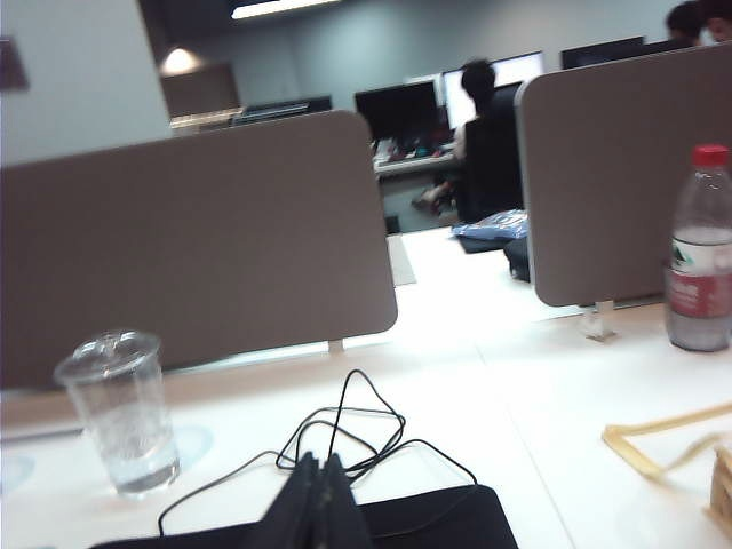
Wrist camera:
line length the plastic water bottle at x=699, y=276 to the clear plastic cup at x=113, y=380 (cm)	62.8
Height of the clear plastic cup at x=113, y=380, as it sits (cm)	15.0
